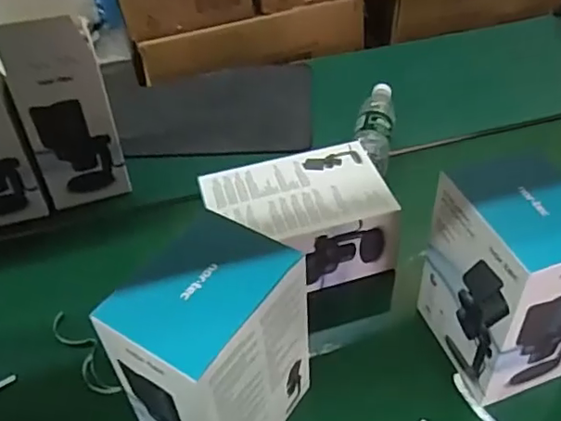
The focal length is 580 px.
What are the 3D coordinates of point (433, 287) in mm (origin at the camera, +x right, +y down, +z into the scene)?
(181, 92, 675)

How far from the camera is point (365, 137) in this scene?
36.02 inches

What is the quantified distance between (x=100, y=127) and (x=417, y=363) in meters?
0.551

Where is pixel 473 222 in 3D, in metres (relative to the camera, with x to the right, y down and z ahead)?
(0.184, 0.011, 0.541)

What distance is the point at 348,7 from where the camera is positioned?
4.010 feet

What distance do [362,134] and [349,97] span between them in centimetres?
23.7

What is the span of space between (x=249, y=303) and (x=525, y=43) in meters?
1.012

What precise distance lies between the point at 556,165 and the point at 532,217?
733mm

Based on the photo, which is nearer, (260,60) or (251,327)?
(251,327)

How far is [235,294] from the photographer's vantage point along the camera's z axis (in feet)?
1.597

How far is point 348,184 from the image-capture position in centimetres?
74.5

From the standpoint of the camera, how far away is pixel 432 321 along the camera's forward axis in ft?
2.293

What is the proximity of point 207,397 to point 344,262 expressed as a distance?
1.090 feet

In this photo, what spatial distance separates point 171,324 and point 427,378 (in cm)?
40.9

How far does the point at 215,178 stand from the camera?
0.777 m

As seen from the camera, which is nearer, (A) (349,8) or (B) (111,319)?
(B) (111,319)

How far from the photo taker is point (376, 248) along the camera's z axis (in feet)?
2.435

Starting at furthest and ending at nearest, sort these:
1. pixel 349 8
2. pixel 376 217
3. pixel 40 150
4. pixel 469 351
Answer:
pixel 349 8
pixel 40 150
pixel 376 217
pixel 469 351

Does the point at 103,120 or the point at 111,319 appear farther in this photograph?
the point at 103,120

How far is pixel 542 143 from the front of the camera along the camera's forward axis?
3.879 ft

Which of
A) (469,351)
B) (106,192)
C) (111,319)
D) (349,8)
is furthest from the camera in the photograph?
(349,8)

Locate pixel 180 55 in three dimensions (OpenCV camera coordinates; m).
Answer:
(-0.208, -0.324, 1.216)

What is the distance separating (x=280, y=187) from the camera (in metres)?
0.750
